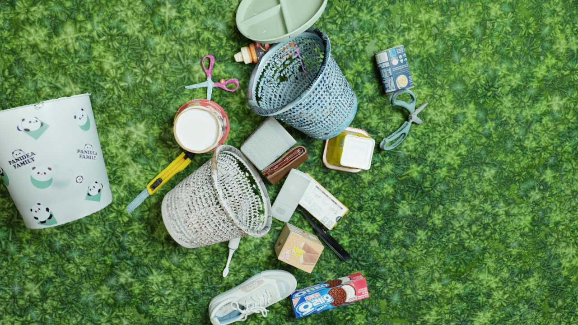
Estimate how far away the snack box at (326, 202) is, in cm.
109.1
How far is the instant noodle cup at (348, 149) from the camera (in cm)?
103.6
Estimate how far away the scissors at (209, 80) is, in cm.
102.8
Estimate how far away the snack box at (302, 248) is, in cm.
106.4
